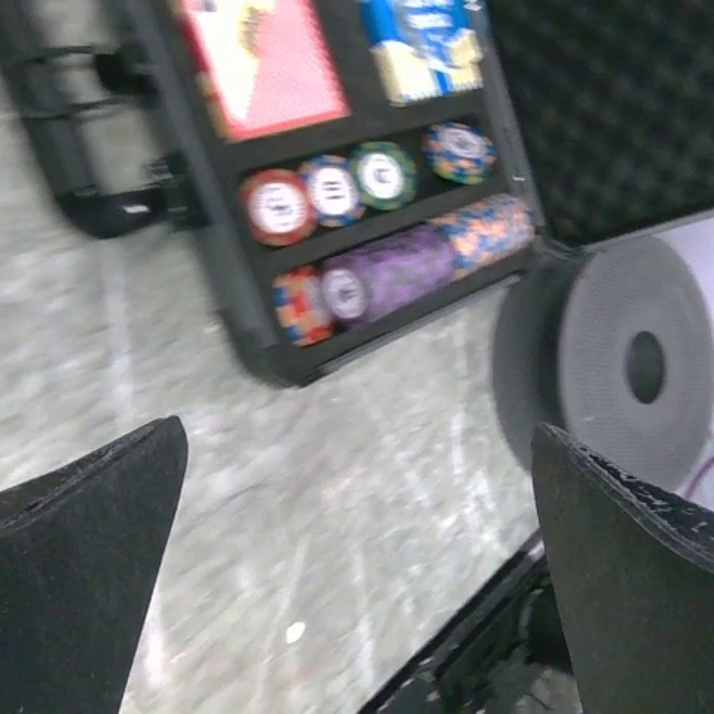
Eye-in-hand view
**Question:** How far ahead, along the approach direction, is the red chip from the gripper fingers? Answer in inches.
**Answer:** about 7.7 inches

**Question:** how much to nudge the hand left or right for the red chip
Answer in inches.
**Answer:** 2.1 inches left

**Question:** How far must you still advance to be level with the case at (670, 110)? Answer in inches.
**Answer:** about 11.8 inches

